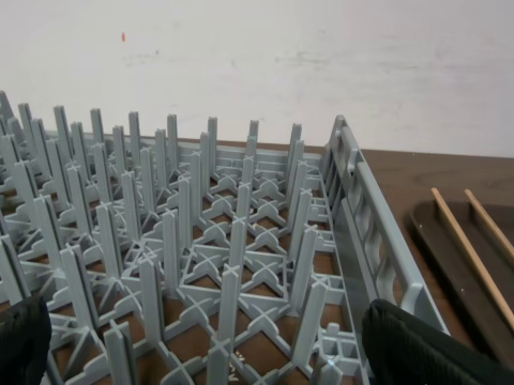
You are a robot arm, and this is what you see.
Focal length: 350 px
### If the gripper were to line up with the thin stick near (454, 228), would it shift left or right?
Right, no doubt.

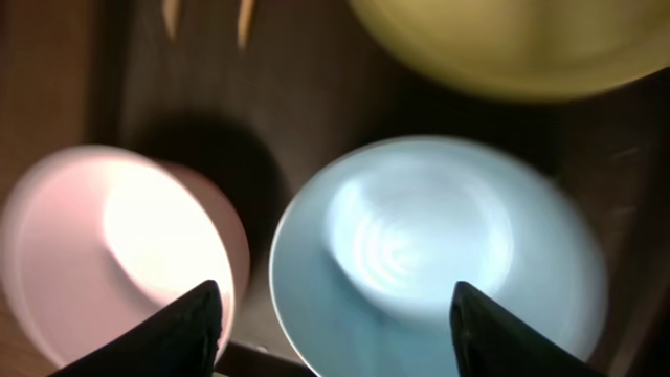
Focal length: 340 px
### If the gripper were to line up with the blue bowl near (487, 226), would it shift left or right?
Right, no doubt.

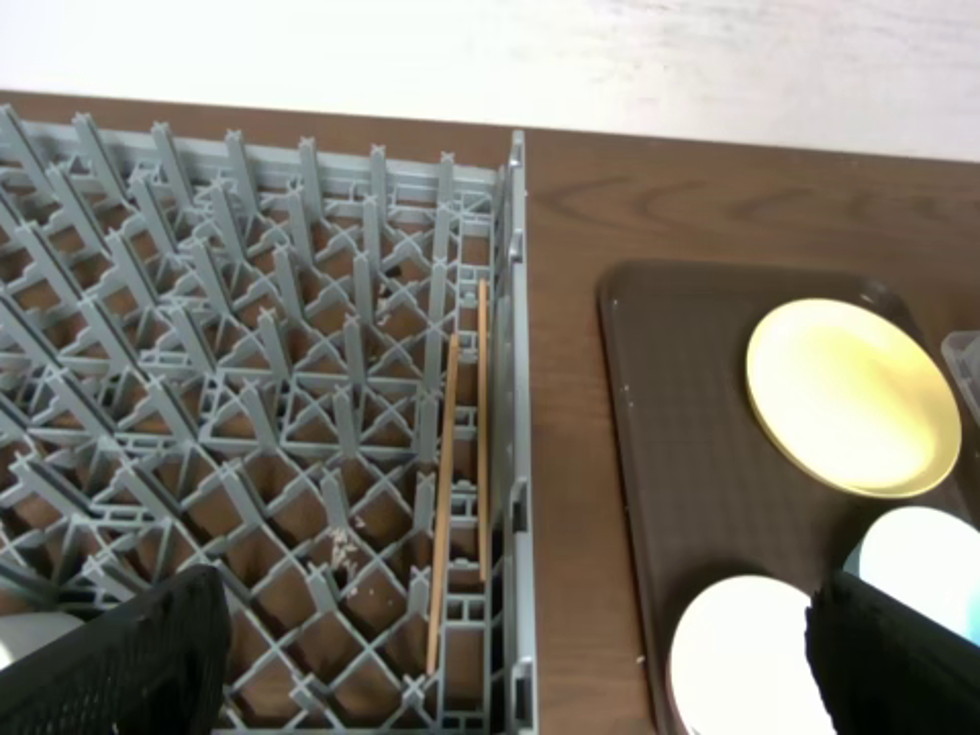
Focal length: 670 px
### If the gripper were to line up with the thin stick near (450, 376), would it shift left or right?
Left, no doubt.

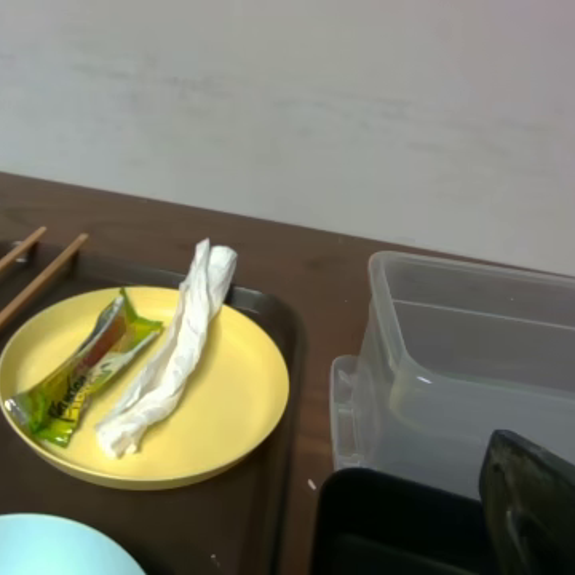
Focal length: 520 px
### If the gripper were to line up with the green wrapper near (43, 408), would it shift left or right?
Left, no doubt.

